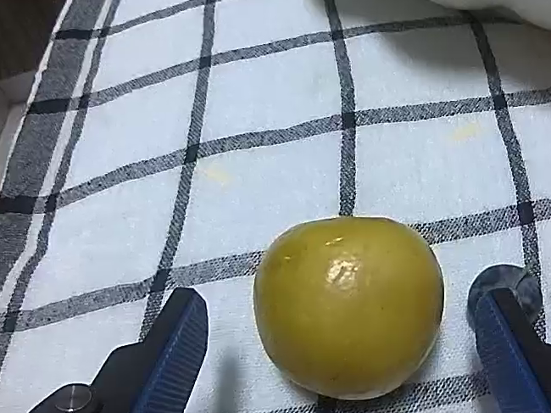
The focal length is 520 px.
Sliding the yellow-green apple over to the checked cloth at (390, 113) would move it in the image in this vertical direction: up.
the depth move for the checked cloth at (390, 113) to reach the yellow-green apple, relative to the camera, is closer
